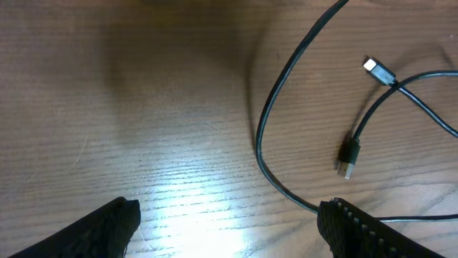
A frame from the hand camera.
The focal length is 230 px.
Operator: what's the forward distance to the plug located at (348, 153) from the fingertips along the tool axis
(Unit: millimetres) No need to be exact.
Robot: Roughly 104 millimeters
Operator: Is the gripper currently to the right of the plug located at (348, 153), so that it must move left?
Robot: No
